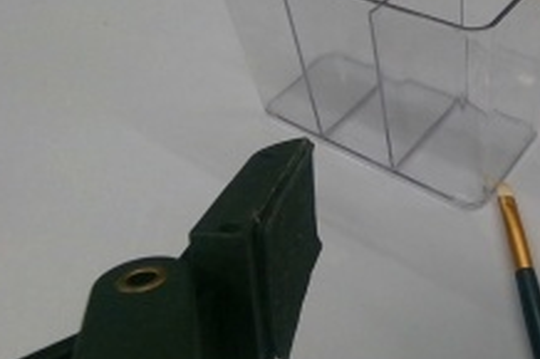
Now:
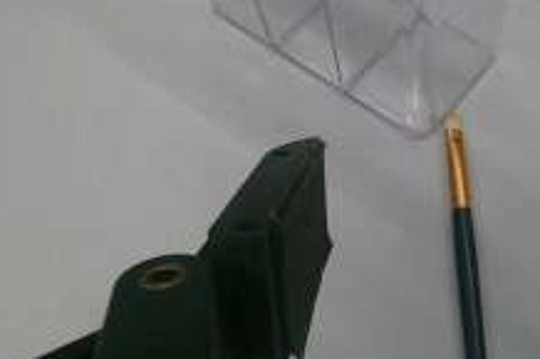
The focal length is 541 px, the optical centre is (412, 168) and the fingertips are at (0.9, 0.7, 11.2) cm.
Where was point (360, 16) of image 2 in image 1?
[407, 107]
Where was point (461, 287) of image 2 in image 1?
[535, 349]
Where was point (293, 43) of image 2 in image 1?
[342, 132]
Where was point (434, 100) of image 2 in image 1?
[484, 171]
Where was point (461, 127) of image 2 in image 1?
[514, 194]
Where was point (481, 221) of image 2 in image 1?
out of view
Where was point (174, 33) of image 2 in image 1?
[228, 135]
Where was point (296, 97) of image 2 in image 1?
[346, 180]
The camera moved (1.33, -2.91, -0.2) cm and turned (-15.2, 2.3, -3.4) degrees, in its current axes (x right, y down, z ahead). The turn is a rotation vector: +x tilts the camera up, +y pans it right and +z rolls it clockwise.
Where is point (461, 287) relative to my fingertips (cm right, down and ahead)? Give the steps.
Same point in image 1: (535, 349)
Lens distortion: small
Corrected for the turn = (535, 349) rotated by (15.2, -2.3, 3.4) degrees = (500, 204)
Shift in y = 204 - 287 = -83 px
Pixels from centre = 204 - 168 = 36 px
Depth = (focal length × move down - pixels from centre × move ahead) / shift = (541 × (-2.91) - 36 × (-0.2)) / (-83) = (-1574.31 - (-7.2)) / (-83) = -1567.11 / (-83) = 18.9 cm
Right of the camera = (x - centre x) × depth / focal length = (461 - 412) × 18.9 / 541 = 1.7 cm
Down from the camera = (y - centre y) × depth / focal length = (287 - 168) × 18.9 / 541 = 4.2 cm
From the fingertips = (right, down, depth) - fingertips = (1.7, 4.2, 18.9) - (0.9, 0.7, 11.2) = (0.8, 3.5, 7.7) cm
Between the fingers? no
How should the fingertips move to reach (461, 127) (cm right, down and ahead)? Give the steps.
Same point in image 1: (514, 194)
Lens distortion: small
Corrected for the turn = (514, 194) rotated by (15.2, -2.3, 3.4) degrees = (496, 54)
Shift in y = 54 - 127 = -73 px
Pixels from centre = 54 - 168 = -114 px
Depth = (focal length × move down - pixels from centre × move ahead) / shift = (541 × (-2.91) - (-114) × (-0.2)) / (-73) = (-1574.31 - 22.8) / (-73) = -1597.11 / (-73) = 21.9 cm
Right of the camera = (x - centre x) × depth / focal length = (461 - 412) × 21.9 / 541 = 2.0 cm
Down from the camera = (y - centre y) × depth / focal length = (127 - 168) × 21.9 / 541 = -1.7 cm
From the fingertips = (right, down, depth) - fingertips = (2.0, -1.7, 21.9) - (0.9, 0.7, 11.2) = (1.1, -2.4, 10.7) cm
Between the fingers? no
